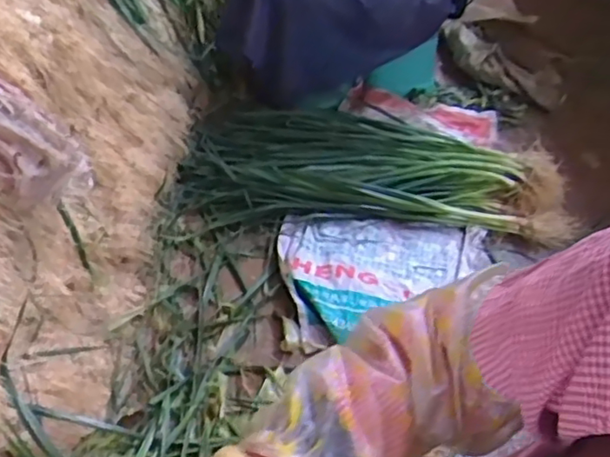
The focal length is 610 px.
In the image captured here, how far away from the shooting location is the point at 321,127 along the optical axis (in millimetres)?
1472

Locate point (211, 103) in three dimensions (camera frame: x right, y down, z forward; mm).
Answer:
(-233, -311, 1524)

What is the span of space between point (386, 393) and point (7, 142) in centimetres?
50.1

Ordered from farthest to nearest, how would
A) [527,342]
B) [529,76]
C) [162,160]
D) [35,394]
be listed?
1. [529,76]
2. [162,160]
3. [35,394]
4. [527,342]

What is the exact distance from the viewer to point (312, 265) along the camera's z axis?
120.6 cm

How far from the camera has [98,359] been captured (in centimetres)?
102.4

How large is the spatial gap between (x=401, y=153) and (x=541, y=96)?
0.70 meters

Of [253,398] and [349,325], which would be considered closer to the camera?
[253,398]

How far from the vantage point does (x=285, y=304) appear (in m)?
1.15

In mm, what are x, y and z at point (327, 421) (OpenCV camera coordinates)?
(15, 131, 413)

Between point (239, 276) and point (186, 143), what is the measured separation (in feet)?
1.11

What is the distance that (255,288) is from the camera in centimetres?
119.3

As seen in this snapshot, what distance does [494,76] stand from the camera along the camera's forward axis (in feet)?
5.91

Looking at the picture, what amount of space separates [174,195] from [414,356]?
95.9cm

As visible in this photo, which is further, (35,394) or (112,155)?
(112,155)

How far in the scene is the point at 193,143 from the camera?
1.38 m

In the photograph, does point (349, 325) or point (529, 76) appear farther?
point (529, 76)

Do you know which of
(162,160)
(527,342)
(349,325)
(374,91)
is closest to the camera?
(527,342)

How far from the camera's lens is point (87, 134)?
108.6 cm

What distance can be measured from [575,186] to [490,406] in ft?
3.67

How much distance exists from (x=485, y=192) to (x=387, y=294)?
383 mm

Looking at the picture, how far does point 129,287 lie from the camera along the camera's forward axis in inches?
44.91

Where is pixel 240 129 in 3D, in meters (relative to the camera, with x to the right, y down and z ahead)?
(-0.160, -0.246, 1.507)
